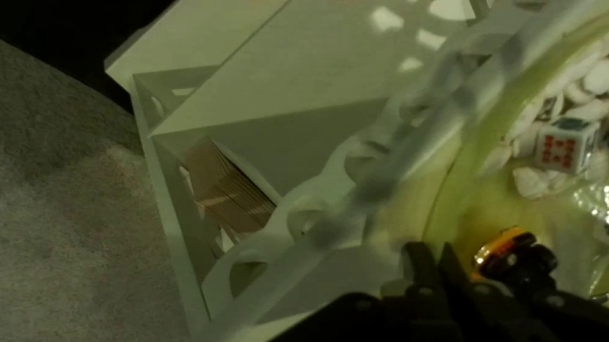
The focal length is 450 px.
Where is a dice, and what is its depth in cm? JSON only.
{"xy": [567, 135], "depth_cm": 15.8}
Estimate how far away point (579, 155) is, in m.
0.160
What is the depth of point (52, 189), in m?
1.185
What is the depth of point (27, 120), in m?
1.103
